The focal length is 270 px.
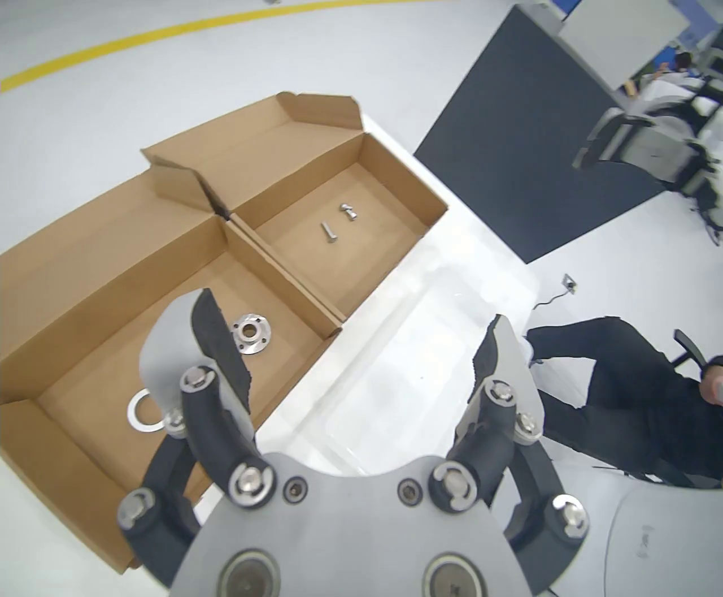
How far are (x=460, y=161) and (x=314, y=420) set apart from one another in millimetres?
1197

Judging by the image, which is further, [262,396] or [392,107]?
[392,107]

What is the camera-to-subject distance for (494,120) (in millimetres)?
960

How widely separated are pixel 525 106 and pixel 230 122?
3.134ft

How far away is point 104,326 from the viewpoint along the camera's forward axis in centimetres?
30.6

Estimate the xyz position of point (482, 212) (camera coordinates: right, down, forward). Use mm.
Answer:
(593, -407, 1220)

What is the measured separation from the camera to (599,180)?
86.7cm

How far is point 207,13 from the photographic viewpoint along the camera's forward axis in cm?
159.8

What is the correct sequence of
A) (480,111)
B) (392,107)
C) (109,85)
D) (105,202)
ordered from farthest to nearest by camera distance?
1. (392,107)
2. (109,85)
3. (480,111)
4. (105,202)

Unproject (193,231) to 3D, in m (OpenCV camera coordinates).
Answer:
(-0.203, -0.090, 0.338)

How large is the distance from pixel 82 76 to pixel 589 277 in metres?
3.41

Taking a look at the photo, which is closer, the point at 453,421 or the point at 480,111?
the point at 453,421

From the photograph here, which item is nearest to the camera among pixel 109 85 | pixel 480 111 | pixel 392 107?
pixel 480 111

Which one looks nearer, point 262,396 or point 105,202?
point 262,396

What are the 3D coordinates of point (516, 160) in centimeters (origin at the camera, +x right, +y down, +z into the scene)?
(62.5, -53.7, 99.8)

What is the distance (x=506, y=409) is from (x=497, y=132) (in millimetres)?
1225

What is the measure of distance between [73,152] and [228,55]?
3.525 feet

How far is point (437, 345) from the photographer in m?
0.47

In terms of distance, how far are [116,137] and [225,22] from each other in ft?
3.98

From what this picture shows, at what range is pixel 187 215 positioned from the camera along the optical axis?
1.162ft

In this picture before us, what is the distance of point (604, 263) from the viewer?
7.072 ft

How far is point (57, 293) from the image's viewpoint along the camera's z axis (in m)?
0.29

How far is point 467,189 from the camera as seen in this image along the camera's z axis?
3.912ft
